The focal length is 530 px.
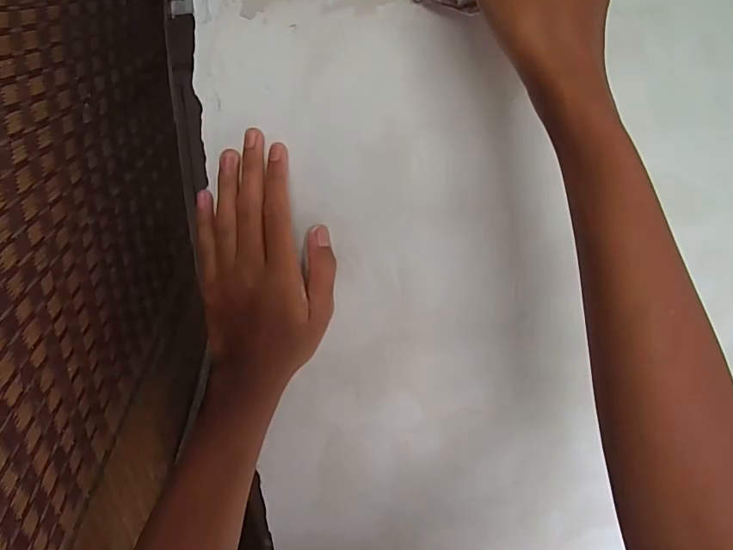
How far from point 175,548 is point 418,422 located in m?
0.23

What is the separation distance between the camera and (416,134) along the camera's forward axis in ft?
1.14

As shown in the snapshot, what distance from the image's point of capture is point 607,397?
24.1 centimetres

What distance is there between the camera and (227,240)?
353mm

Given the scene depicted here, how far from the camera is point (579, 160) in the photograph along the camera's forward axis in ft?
0.77

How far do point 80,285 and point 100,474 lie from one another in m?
0.14

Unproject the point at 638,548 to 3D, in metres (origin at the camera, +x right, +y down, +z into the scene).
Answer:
(0.149, 0.140, 0.228)

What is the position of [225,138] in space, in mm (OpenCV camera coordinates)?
(-95, -95, 345)

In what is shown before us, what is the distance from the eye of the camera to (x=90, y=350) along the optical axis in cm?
33.9

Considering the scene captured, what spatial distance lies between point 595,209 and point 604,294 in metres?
0.04

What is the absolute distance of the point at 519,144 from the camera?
35.0 cm

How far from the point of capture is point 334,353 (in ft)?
1.35

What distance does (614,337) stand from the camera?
0.755ft

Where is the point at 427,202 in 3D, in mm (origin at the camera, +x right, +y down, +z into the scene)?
(42, -51, 367)

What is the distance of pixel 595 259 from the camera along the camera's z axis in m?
0.24
